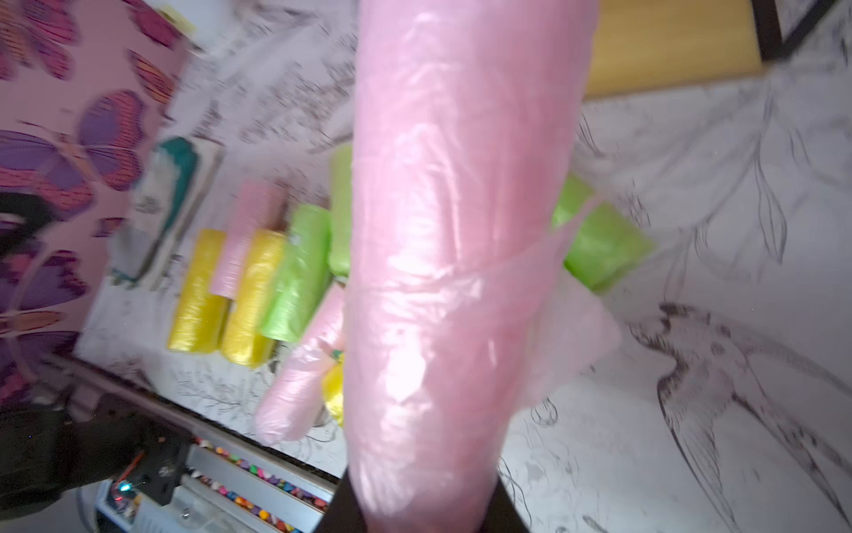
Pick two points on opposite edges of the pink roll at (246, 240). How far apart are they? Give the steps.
True size ≈ 13.4 cm
Opposite edges: (227, 297), (267, 182)
Size in pixels = sqrt((267 - 227)^2 + (297 - 182)^2) = 122 px
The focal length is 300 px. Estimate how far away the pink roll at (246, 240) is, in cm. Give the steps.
Distance = focal length * true size / size in pixels = 300 * 13.4 / 122 = 33.0 cm
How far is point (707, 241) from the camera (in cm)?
22.3
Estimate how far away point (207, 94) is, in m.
0.548
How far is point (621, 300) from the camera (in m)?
0.233
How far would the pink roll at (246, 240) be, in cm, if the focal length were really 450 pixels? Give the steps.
Distance = focal length * true size / size in pixels = 450 * 13.4 / 122 = 49.4 cm
